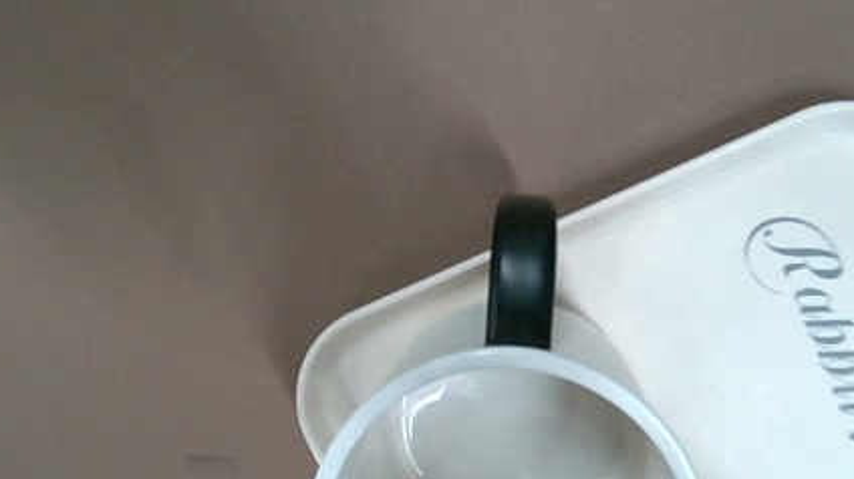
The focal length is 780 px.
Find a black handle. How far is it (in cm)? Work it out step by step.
Pixel: (520, 292)
Edge pixels: (490, 268), (554, 273)
Apparent size = √((554 - 490)² + (273 - 268)²) = 64 px
Physical size ≈ 1.6 cm
Distance = focal length · physical size / apparent size = 780 · 1.6 / 64 = 19.5 cm
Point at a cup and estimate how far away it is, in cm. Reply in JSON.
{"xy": [458, 473], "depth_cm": 26.9}
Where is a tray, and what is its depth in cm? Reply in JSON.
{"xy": [794, 292], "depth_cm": 25.2}
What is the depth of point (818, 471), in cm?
26.2
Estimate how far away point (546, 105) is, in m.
0.251
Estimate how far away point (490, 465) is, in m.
0.268
